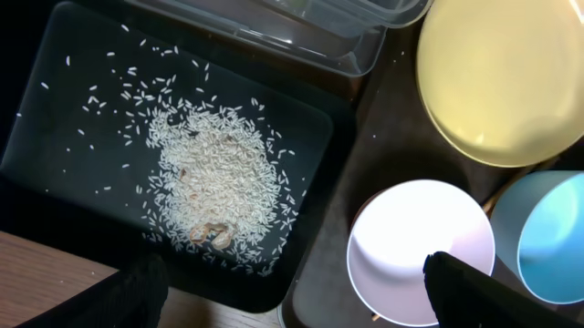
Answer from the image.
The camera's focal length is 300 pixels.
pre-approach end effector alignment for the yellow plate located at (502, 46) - right: 191 millimetres, then up: 52 millimetres
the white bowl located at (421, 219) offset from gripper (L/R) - right: 120 millimetres
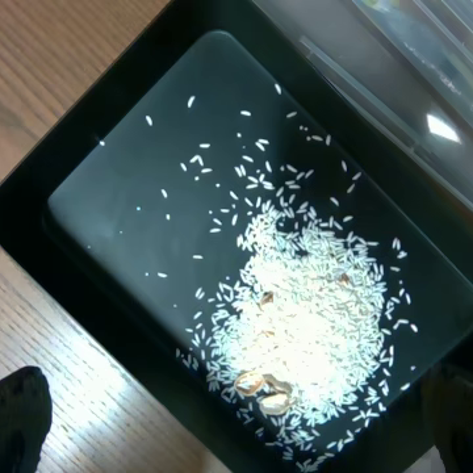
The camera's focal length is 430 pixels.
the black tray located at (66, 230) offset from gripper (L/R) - left: 107 millimetres
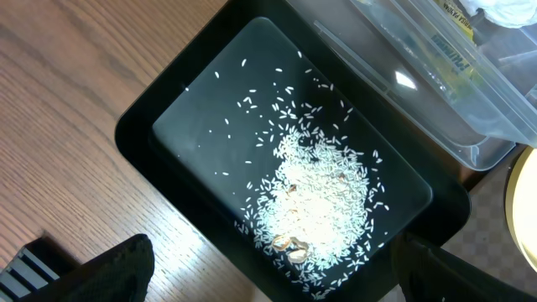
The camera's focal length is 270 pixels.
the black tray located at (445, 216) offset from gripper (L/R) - right: 161 millimetres
